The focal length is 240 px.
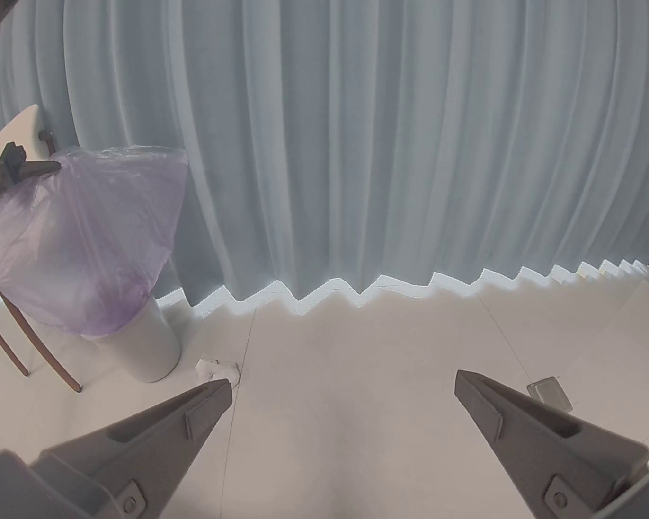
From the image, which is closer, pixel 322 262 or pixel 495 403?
pixel 495 403

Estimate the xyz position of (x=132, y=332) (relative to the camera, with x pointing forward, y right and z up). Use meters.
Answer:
(0.466, -0.434, -0.161)

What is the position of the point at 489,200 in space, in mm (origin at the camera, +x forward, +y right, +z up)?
(609, 473, 174)

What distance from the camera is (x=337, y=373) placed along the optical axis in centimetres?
59.1

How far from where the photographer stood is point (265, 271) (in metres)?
0.805

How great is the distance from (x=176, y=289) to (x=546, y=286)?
1.443 meters

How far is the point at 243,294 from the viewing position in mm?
774

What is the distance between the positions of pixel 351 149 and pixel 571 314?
0.926 m

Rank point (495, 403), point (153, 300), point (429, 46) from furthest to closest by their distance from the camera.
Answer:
point (153, 300), point (429, 46), point (495, 403)

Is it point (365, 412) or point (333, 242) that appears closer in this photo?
point (365, 412)

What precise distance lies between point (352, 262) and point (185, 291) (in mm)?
545

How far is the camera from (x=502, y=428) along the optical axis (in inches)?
2.26

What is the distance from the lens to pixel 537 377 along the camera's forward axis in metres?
0.476

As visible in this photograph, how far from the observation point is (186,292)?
0.747 meters

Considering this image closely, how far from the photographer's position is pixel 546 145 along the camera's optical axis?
19.18 inches

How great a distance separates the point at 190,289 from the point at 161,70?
2.079 feet

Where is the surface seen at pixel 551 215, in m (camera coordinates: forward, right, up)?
(0.611, 0.747, 0.149)

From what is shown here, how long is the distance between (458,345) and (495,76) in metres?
0.708

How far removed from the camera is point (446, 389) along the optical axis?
51.5 centimetres

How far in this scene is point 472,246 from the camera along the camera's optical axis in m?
0.700

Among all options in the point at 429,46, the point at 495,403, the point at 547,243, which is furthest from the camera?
the point at 547,243

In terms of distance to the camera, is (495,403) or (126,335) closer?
(495,403)

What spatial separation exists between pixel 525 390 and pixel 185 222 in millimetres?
1043
